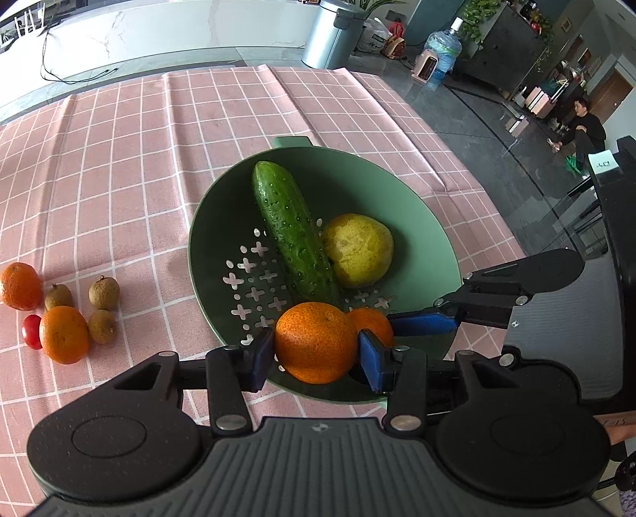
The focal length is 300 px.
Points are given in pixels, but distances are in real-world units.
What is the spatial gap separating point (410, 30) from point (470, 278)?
100.67 inches

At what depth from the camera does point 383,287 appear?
11.01 inches

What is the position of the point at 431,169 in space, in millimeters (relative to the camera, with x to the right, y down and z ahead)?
(171, -147, 413)

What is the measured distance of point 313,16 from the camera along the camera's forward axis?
4.146 ft

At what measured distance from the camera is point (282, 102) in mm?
392

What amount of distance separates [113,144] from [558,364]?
43.7 cm

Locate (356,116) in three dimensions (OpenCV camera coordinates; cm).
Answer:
(5.9, -23.9, 43.0)

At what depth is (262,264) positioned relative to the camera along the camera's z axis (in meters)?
0.262

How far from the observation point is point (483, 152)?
1.486 metres

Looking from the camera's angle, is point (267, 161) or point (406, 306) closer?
point (267, 161)

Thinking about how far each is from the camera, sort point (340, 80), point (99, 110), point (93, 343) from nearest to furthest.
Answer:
point (93, 343) < point (99, 110) < point (340, 80)

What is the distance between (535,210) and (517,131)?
1.190 m

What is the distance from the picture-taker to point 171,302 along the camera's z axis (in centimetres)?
21.9

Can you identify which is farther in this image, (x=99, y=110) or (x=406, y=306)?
(x=99, y=110)

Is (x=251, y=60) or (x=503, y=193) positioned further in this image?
(x=503, y=193)

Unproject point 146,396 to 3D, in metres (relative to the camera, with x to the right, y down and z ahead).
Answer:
(-0.045, 0.034, 0.062)

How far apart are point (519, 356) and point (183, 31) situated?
5.648 ft

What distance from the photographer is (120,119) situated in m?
0.295

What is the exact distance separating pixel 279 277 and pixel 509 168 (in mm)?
1893

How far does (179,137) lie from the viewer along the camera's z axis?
304 mm

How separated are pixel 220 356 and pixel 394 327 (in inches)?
5.55

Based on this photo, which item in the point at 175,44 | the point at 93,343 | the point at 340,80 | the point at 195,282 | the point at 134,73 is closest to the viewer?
the point at 195,282

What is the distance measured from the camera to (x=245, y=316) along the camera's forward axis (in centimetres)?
23.4
